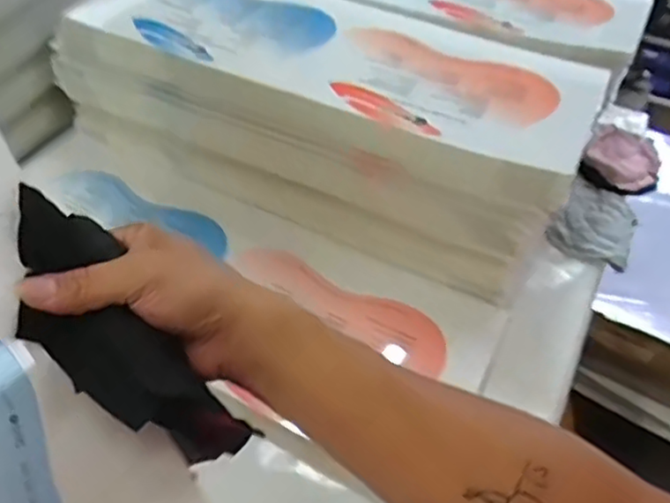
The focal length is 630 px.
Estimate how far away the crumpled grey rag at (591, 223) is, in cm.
90.0
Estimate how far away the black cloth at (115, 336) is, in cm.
32.0
